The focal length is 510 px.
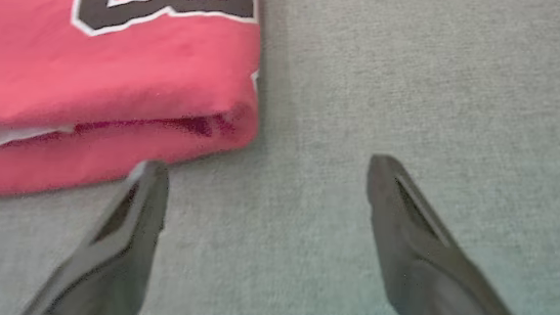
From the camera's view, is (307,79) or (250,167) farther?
(307,79)

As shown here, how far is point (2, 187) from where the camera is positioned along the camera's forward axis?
0.185 m

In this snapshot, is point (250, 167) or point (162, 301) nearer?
point (162, 301)

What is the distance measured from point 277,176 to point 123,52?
7.6 centimetres

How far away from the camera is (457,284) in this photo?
7.6cm

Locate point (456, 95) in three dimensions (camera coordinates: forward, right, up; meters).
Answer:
(0.191, 0.066, 0.024)

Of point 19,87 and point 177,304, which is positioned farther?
point 19,87

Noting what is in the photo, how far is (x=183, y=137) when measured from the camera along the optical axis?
6.89 inches

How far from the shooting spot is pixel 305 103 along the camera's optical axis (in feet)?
0.651

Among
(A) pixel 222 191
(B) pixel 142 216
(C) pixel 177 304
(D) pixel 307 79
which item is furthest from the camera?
(D) pixel 307 79

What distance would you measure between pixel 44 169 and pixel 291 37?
12.0 cm

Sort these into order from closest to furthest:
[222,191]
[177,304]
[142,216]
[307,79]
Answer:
1. [142,216]
2. [177,304]
3. [222,191]
4. [307,79]

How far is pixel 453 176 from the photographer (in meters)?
0.168

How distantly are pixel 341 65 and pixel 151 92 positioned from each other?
0.277 ft

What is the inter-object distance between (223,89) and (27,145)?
8.0 centimetres

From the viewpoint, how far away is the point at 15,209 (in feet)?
0.603

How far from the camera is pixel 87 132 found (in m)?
0.182

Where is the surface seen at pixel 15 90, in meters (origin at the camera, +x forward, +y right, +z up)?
(0.190, -0.103, 0.026)

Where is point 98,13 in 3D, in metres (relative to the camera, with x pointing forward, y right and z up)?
(0.198, -0.073, 0.058)

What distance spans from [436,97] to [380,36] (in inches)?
1.85

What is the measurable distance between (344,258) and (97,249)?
0.293 ft

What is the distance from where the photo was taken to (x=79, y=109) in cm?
17.3

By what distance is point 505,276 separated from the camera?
0.145 m
